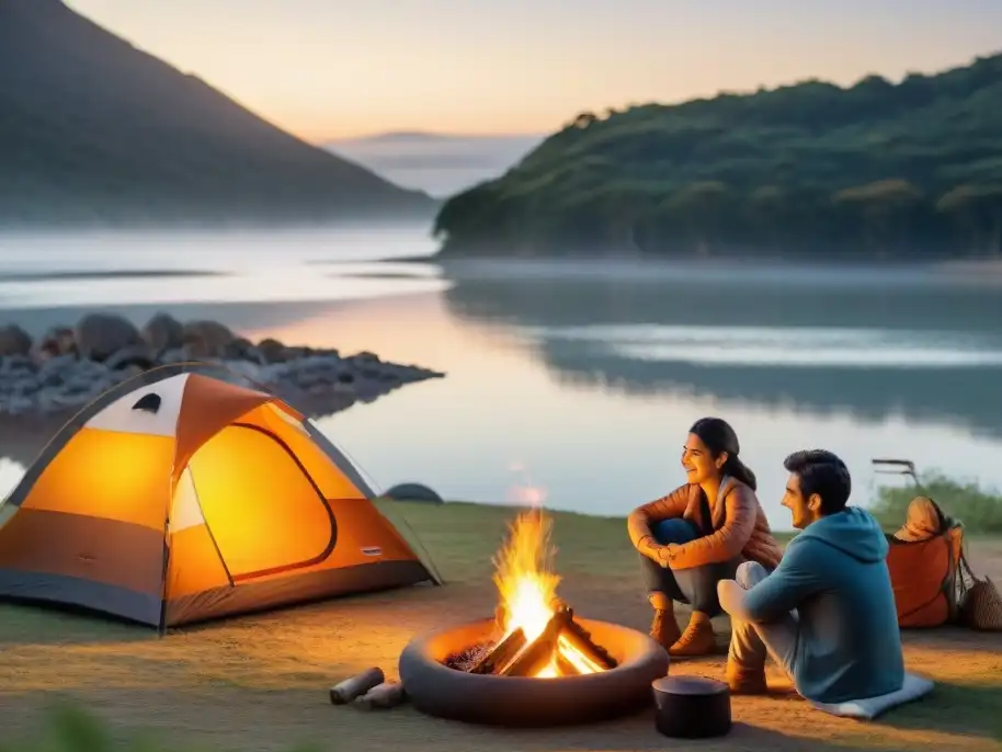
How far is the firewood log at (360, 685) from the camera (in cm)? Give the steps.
Edge pixels: (329, 700), (384, 673)
True size ≈ 23.1 cm
Size in the image = √((384 - 329)² + (700 - 673)²) = 61 px
Focal length ≈ 1460 px
Depth = focal length · true size / size in the image = 1460 · 23.1 / 61 = 552.9 cm
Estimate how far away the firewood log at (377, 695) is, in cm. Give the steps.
Edge pixels: (357, 705), (403, 686)
True size ≈ 18.7 cm
Size in the image = √((403 - 357)² + (705 - 686)²) = 50 px
Depth = focal length · true size / size in the image = 1460 · 18.7 / 50 = 546.0 cm
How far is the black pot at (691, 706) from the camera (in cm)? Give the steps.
Edge pixels: (654, 706), (731, 706)
True size ≈ 26.8 cm
Size in the image = 731 - 654 = 77 px
Depth = focal length · true size / size in the image = 1460 · 26.8 / 77 = 508.2 cm
